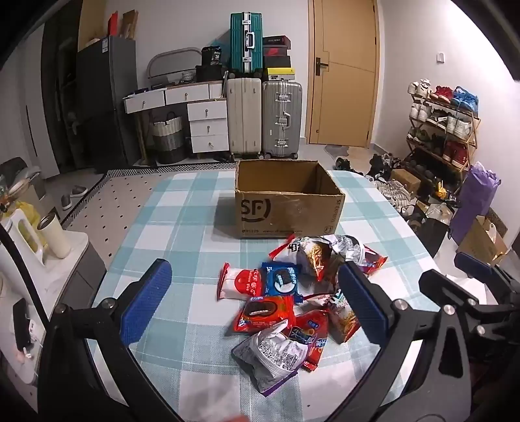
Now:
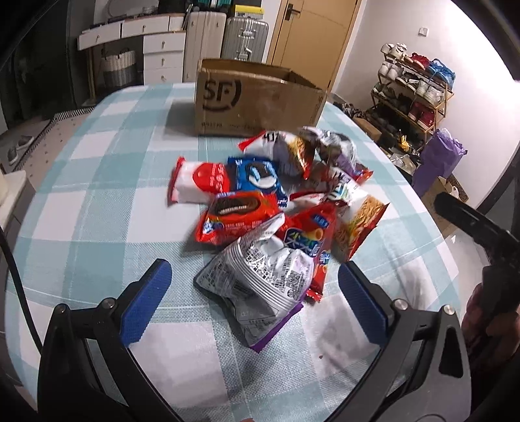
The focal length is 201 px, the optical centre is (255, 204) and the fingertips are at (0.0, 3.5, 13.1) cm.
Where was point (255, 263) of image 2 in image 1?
[264, 349]
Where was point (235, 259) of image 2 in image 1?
[254, 346]
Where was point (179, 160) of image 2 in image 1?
[225, 265]
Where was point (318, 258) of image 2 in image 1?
[314, 343]
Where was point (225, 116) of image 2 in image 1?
[260, 224]
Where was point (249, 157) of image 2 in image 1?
[277, 263]
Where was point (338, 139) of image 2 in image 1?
[349, 243]
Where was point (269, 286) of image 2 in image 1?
[270, 362]
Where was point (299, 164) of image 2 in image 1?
[314, 270]
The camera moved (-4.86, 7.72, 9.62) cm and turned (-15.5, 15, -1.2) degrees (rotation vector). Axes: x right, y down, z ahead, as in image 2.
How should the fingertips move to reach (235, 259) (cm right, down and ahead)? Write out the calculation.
Same point in image 1: (254, 346)
Lens distortion: significant, but it mostly cancels in the depth
With the camera's turn undone = (254, 346) rotated by (15.5, -15, 1.2) degrees = (201, 279)
Parallax in x = 201 - 235 = -34 px
Pixels from centre = 201 - 255 = -54 px
Depth = (focal length * move right - pixels from centre * move ahead) / parallax = (201 * (-4.86) - (-54) * 9.62) / (-34) = (-976.86 - (-519.48)) / (-34) = -457.38 / (-34) = 13.5 cm
Right of the camera = (x - centre x) * depth / focal length = (235 - 255) * 13.5 / 201 = -1.3 cm
Down from the camera = (y - centre y) * depth / focal length = (259 - 204) * 13.5 / 201 = 3.7 cm
Offset = (right, down, depth) - fingertips = (-1.3, 3.7, 13.5) - (0.0, 3.5, 13.1) = (-1.3, 0.2, 0.4) cm
Between the fingers? yes
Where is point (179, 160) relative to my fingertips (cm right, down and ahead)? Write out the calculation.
Same point in image 1: (225, 265)
Lens distortion: too large to triangulate
Depth by eye: about 25.6 cm
Right of the camera: about -10.3 cm
Down from the camera: about -6.0 cm
Offset = (right, down, depth) - fingertips = (-10.3, -6.0, 25.6) - (0.0, 3.5, 13.1) = (-10.3, -9.5, 12.5) cm
Between the fingers? no
